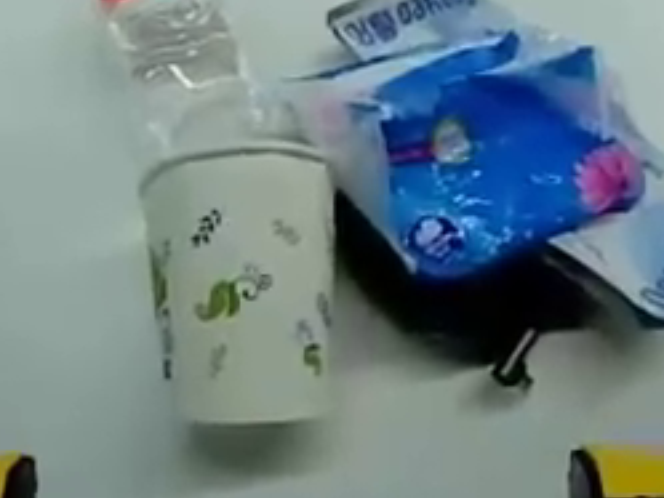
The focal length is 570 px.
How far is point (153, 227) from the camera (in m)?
0.177
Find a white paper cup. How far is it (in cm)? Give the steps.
Position in the image: (238, 217)
Edges: (234, 148), (249, 422)
Span in the image = sqrt((249 - 234)^2 + (422 - 148)^2) = 274 px
True span ≈ 8.0 cm
Distance = focal length * true span / span in the image = 570 * 8.0 / 274 = 16.6 cm
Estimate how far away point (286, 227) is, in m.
0.165
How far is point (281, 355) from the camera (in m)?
0.158
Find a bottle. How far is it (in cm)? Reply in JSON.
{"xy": [166, 22], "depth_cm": 22.8}
